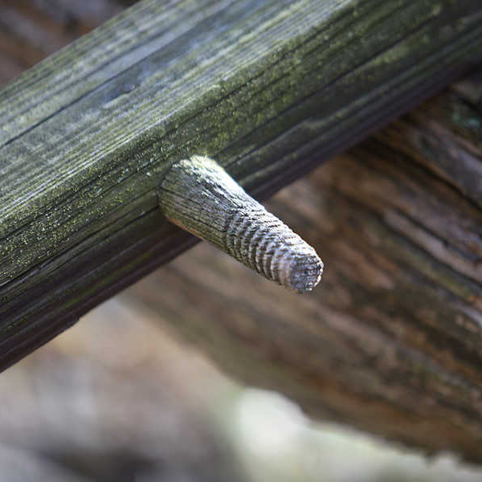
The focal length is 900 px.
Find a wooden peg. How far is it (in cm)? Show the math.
Pixel: (236, 223)
Edge pixels: (167, 173), (318, 281)
Size in the image = √((318 - 167)² + (281 - 173)²) = 186 px
Real size ≈ 7.5 cm
Distance = focal length × real size / size in the image = 900 × 7.5 / 186 = 36.3 cm
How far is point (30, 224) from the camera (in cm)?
36.0
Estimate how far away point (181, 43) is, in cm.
41.3
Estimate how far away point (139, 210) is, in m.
0.382
